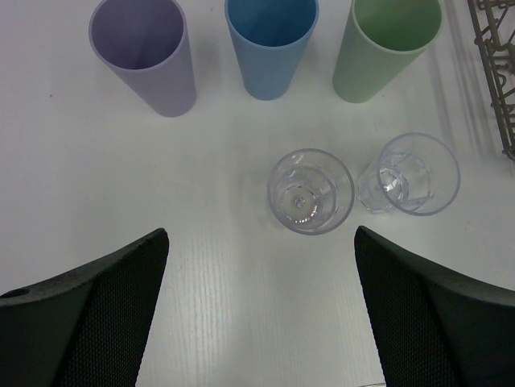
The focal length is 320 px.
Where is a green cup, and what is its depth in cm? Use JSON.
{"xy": [387, 32], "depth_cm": 35.0}
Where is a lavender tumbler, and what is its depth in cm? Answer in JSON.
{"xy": [138, 36], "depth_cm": 33.1}
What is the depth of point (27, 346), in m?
0.062
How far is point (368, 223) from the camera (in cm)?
38.3
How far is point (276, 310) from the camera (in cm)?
36.3
